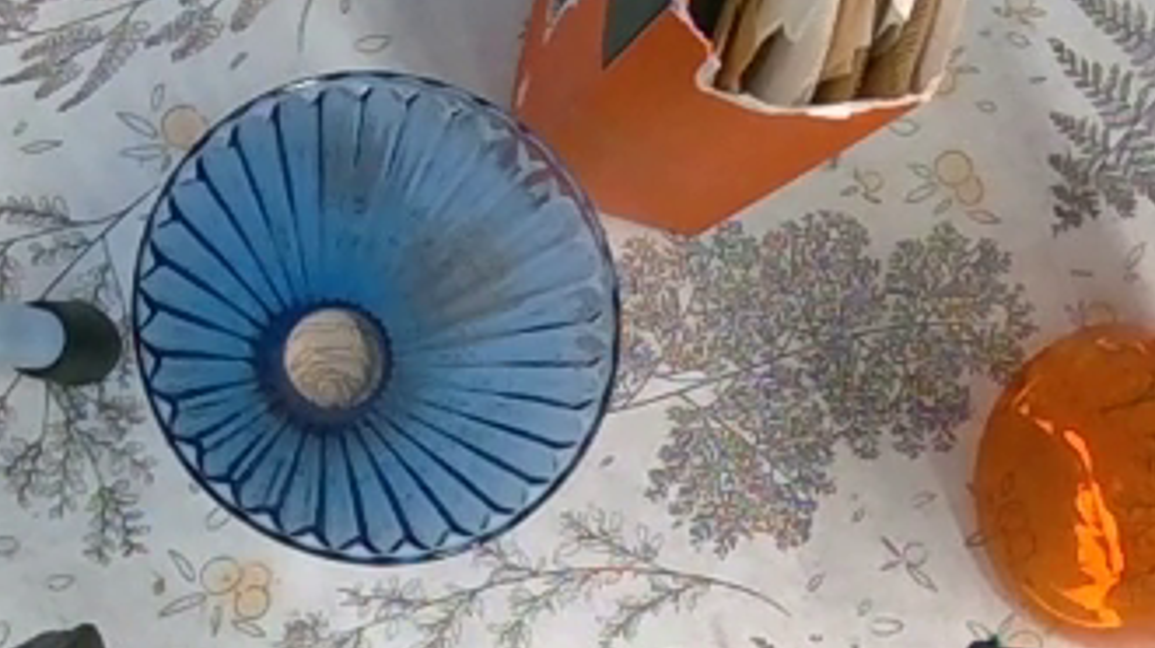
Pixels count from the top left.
Operator: For a two-finger grasp, how wide is the blue ribbed vessel @ x=376, y=271?
A: 0.9 in B: 1.8 in C: 7.6 in D: 3.7 in
Robot: D
Operator: Distance of the blue ribbed vessel @ x=376, y=271 from the lens?
A: 22.2 in B: 13.9 in
Robot: B
